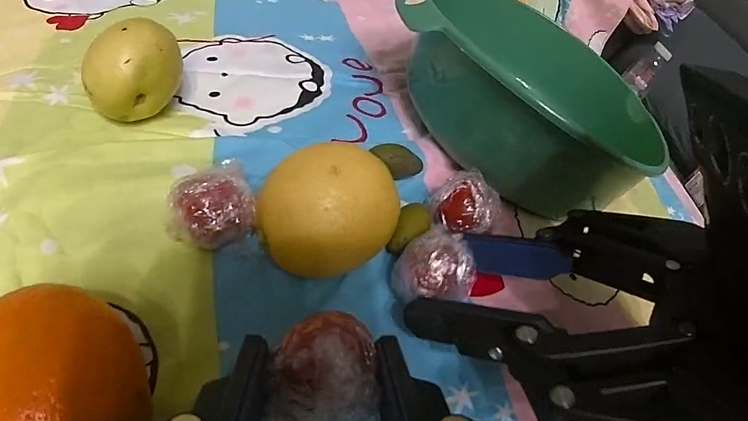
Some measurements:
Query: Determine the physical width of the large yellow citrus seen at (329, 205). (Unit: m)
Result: Around 0.055 m across.
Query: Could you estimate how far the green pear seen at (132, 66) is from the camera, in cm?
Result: The camera is 16.5 cm from the green pear seen at (132, 66).
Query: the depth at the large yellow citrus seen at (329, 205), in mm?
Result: Estimated at 143 mm.
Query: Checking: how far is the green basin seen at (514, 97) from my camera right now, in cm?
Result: 17.4 cm from the camera.
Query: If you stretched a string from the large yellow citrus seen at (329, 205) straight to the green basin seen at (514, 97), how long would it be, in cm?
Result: I'd say 11.2 cm.
